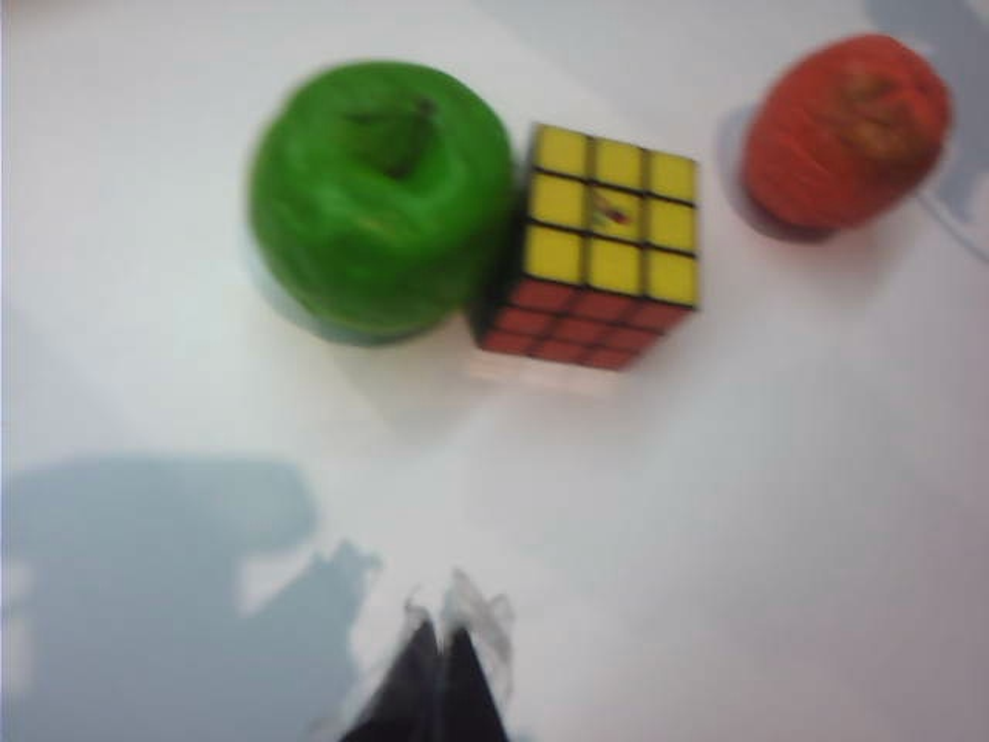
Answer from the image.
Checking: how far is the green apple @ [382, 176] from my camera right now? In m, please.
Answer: about 0.190 meters
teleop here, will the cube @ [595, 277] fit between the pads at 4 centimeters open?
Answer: no
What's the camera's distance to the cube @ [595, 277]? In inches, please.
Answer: about 8.1 inches
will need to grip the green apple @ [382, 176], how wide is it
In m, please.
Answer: about 0.069 meters
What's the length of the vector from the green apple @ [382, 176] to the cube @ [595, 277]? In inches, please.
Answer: about 2.6 inches
